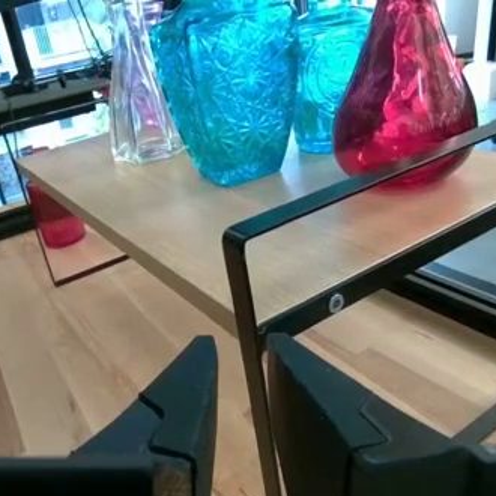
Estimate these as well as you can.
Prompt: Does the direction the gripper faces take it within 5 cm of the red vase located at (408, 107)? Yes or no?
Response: no

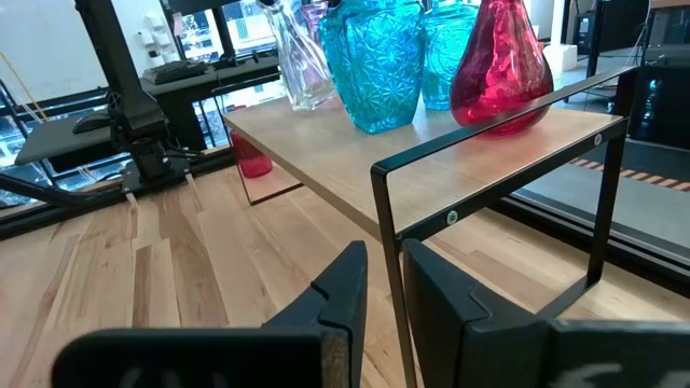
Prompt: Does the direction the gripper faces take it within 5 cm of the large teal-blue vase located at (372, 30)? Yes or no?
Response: no

